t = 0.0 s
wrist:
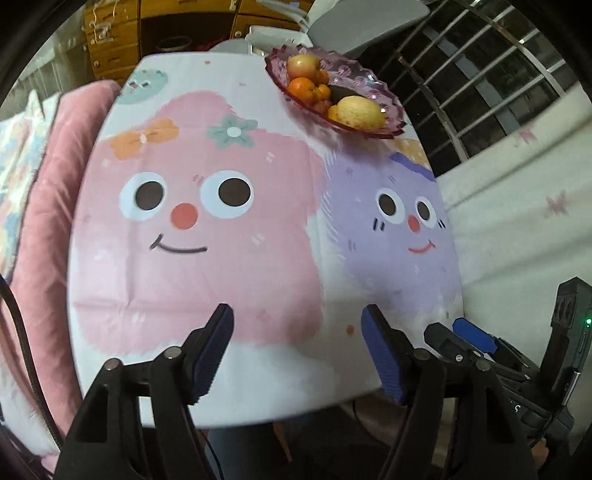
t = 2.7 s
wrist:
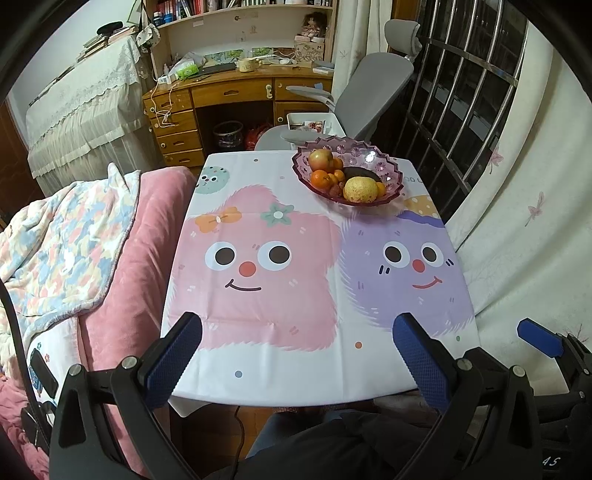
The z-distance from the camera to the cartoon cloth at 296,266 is 441mm.
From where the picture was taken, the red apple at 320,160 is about 500mm away.
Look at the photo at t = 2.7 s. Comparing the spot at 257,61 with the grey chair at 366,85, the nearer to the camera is the grey chair at 366,85.
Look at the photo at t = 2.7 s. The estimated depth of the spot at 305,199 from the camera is 537mm.
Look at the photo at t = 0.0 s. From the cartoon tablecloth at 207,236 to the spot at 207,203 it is 43mm.
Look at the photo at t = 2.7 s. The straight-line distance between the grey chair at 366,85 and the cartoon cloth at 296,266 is 793mm.
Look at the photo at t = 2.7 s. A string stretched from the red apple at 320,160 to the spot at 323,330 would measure 370mm.
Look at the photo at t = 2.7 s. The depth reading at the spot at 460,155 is 538mm.
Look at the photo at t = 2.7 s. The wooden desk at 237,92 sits 1036mm from the camera.
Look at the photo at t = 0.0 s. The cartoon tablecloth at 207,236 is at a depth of 248mm.
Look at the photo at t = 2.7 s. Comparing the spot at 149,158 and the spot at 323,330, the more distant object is the spot at 149,158.
